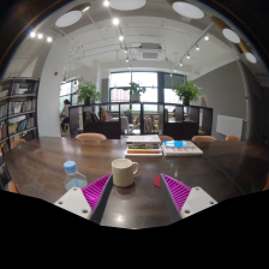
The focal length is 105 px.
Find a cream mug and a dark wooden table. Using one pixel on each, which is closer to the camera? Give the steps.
Cream mug: at (123, 172), depth ≈ 35.5 cm
Dark wooden table: at (48, 156), depth ≈ 55.2 cm
Compare the depths: 35.5 < 55.2
Closer to the camera: cream mug
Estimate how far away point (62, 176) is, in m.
0.38
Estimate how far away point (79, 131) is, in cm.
201.4
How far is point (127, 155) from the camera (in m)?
0.66
